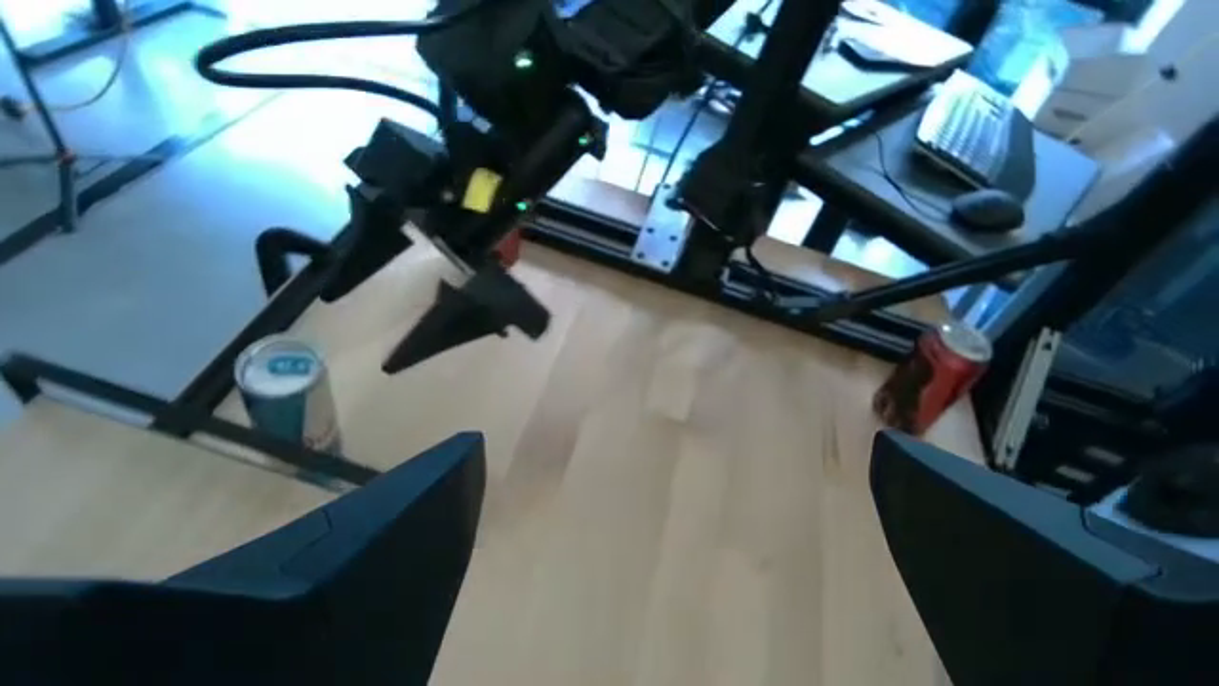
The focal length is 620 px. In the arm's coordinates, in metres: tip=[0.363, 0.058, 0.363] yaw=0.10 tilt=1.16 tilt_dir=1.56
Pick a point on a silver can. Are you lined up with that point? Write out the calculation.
Silver can: pixel (280, 374)
Going straight down, the gripper lands: below the image
Offset right in the image ≈ -0.170 m
Offset up in the image ≈ 0.199 m
Image right, in the arm's axes = (cos(yaw), sin(yaw)) = (cos(0.10), sin(0.10)) = (0.995, 0.100)
Image up, in the arm's axes = (-sin(yaw), cos(yaw)) = (-0.100, 0.995)
Move = offset right · image right + offset up · image up = -0.170 · (0.995, 0.100) + 0.199 · (-0.100, 0.995) = (-0.189, 0.181) m
Goal = tip + move = (0.363, 0.058) + (-0.189, 0.181) = (0.174, 0.239) m
Distance to move = √((-0.189)² + 0.181²) = 0.262 m
Lined up (within 0.02 m)? 0.262 ≥ 0.02, so no
